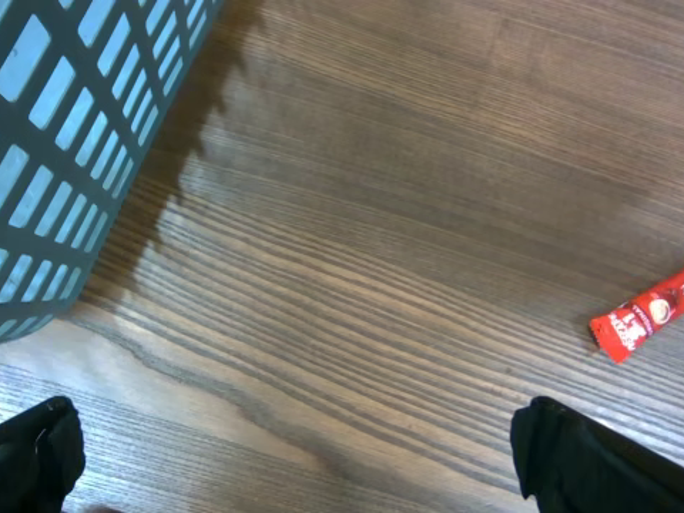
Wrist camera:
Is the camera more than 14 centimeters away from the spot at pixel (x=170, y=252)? yes
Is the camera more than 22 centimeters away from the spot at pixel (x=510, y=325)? yes
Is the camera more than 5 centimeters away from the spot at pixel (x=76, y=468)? yes
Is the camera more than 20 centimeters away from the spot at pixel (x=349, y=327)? yes
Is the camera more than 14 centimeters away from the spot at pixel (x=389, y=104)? yes
